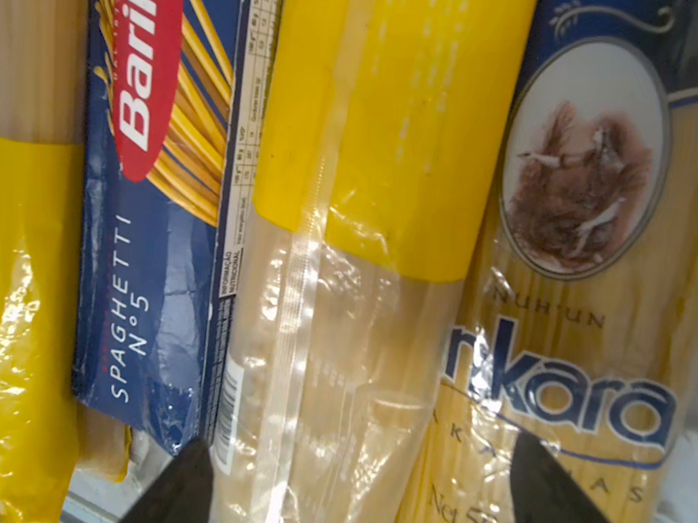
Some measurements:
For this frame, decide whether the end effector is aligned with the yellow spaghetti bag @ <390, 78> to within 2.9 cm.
no
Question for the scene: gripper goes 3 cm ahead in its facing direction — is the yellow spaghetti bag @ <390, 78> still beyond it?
yes
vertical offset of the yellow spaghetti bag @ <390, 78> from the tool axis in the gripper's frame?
up 6.2 cm
